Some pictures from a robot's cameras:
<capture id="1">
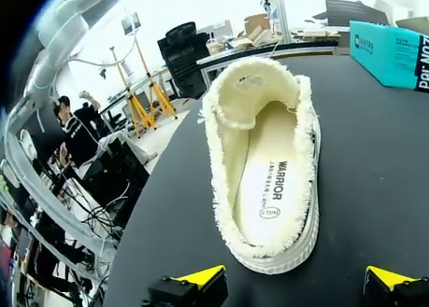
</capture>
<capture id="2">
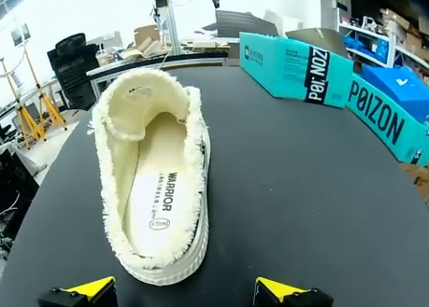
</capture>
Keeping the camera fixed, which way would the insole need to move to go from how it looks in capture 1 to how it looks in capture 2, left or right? left
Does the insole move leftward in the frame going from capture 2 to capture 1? no
